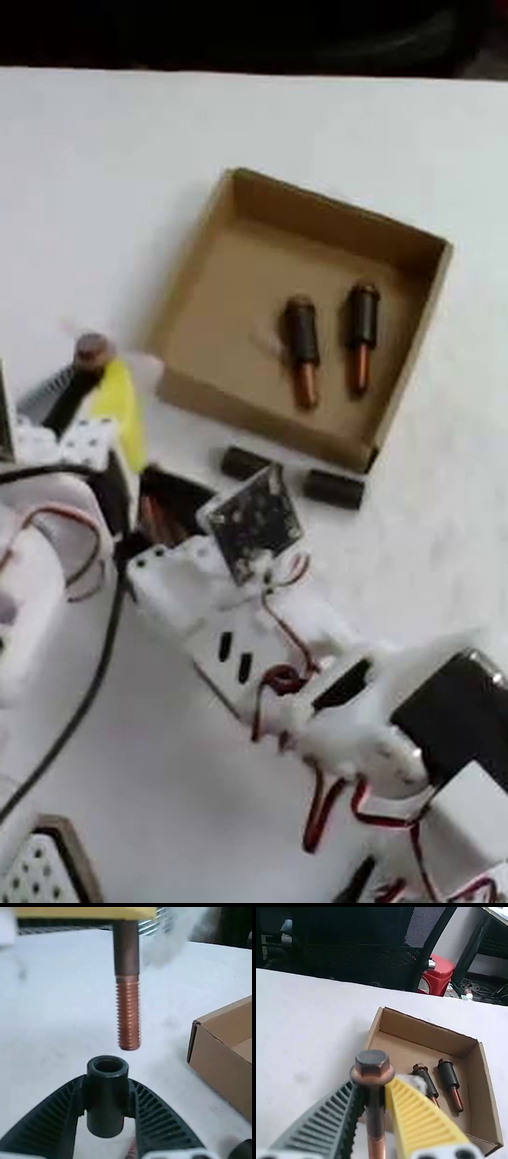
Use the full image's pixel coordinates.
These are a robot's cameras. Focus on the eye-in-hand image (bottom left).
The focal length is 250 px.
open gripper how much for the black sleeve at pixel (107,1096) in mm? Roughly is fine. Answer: 22 mm.
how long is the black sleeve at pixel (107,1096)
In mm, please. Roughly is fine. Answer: 41 mm.
